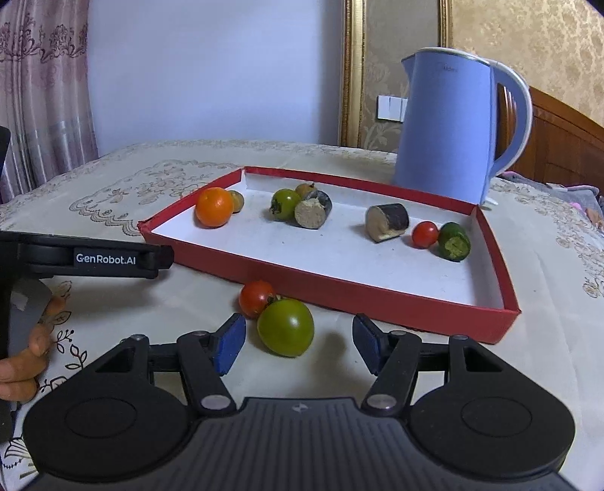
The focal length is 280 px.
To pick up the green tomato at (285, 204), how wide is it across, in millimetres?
around 26mm
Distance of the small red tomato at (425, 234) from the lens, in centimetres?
around 25.6cm
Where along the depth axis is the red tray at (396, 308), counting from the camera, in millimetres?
around 174mm
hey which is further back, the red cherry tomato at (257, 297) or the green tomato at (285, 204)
the green tomato
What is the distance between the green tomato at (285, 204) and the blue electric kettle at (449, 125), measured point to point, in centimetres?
around 24.4cm
